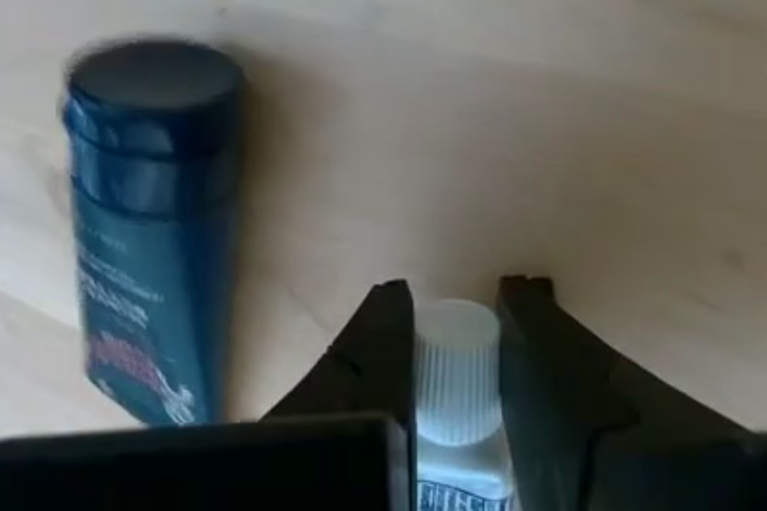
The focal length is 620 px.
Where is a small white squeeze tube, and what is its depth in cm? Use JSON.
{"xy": [454, 383], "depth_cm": 9.5}
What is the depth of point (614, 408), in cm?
6.3
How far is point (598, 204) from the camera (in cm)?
9.6
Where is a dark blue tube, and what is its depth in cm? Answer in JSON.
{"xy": [148, 225], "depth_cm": 11.7}
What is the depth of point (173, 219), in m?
0.117
